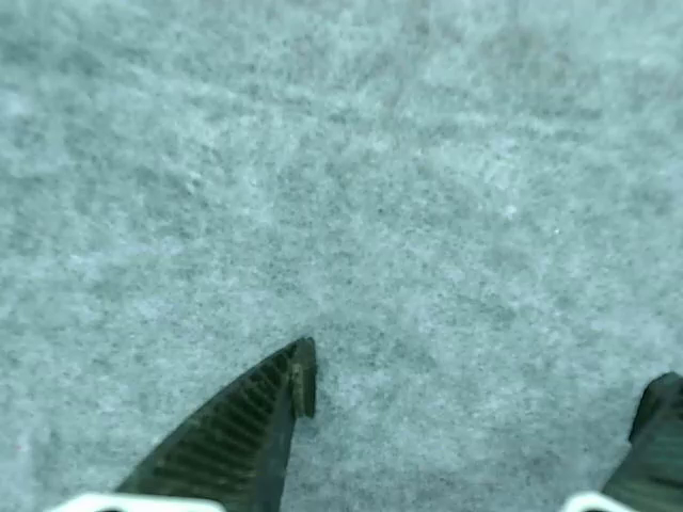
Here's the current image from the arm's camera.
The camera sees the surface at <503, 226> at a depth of 4.5 in.
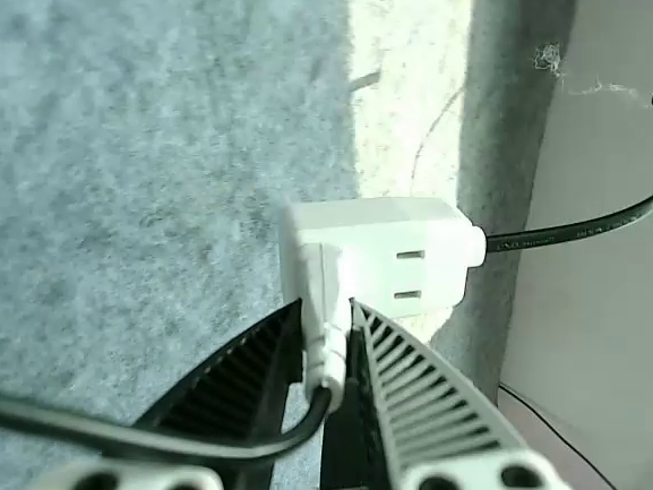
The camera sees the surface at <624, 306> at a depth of 18.7 in.
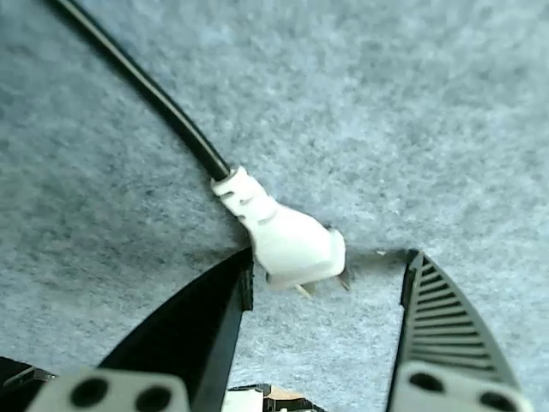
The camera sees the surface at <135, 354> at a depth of 3.3 in.
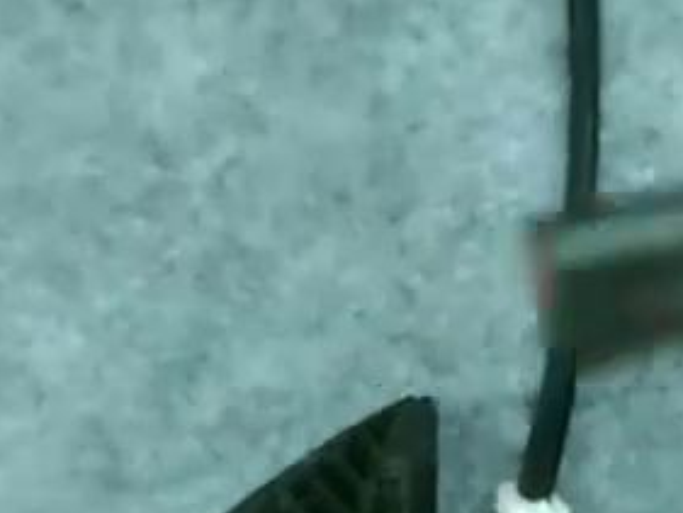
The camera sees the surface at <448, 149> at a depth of 5.1 in.
